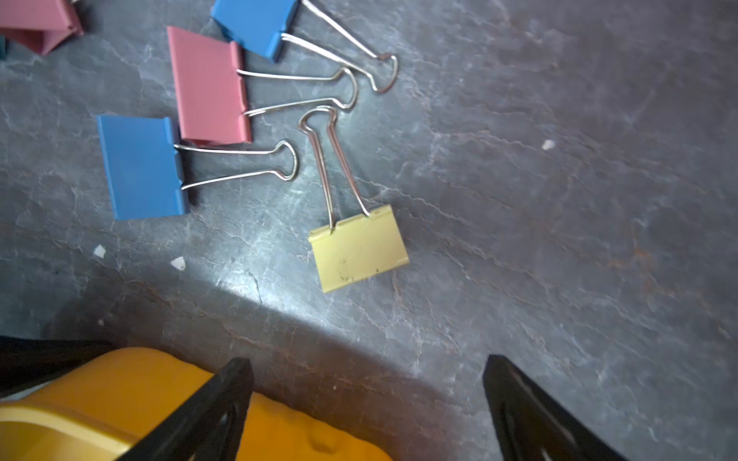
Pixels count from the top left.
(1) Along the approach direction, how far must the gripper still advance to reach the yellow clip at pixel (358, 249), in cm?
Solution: The along-axis distance from the fingertips to the yellow clip at pixel (358, 249) works out to 6.3 centimeters.
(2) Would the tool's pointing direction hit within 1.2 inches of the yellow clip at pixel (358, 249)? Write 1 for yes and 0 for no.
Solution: 1
